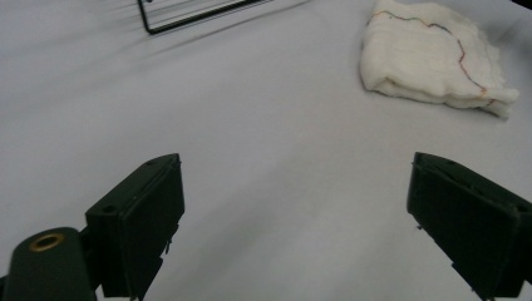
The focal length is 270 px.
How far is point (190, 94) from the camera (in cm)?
20.2
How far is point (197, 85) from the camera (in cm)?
20.8
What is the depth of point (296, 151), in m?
0.186
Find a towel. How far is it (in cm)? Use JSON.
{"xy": [429, 60], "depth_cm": 24.9}
